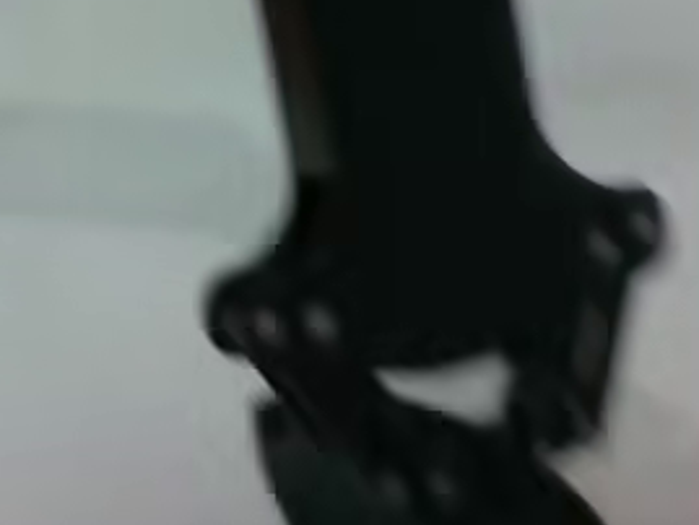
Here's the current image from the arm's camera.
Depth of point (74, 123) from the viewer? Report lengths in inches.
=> 19.4 in
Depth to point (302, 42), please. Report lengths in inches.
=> 12.8 in
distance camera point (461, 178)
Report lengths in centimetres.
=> 33.0 cm
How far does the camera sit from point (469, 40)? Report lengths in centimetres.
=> 32.8 cm
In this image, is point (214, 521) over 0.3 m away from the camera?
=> yes
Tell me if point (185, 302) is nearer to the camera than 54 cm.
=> yes
